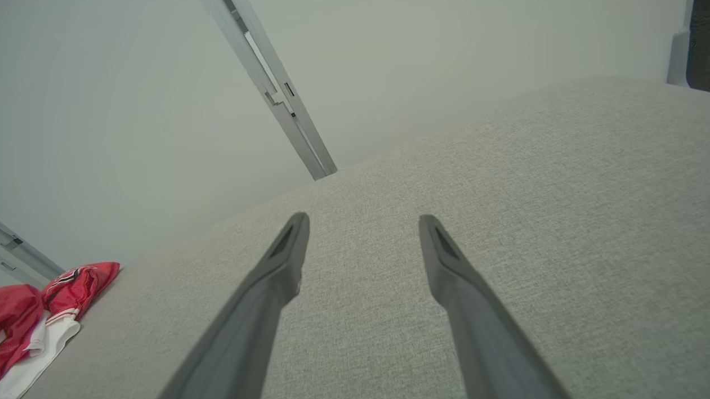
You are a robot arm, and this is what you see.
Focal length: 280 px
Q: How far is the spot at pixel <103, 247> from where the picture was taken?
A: Its depth is about 0.890 metres.
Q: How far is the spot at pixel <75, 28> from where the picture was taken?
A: Its depth is about 0.562 metres.
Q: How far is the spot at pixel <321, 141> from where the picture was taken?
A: Its depth is about 0.750 metres.
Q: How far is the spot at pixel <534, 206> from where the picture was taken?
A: Its depth is about 0.237 metres.
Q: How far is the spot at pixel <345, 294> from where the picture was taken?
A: Its depth is about 0.244 metres.
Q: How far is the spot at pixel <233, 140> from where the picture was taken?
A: Its depth is about 0.728 metres.
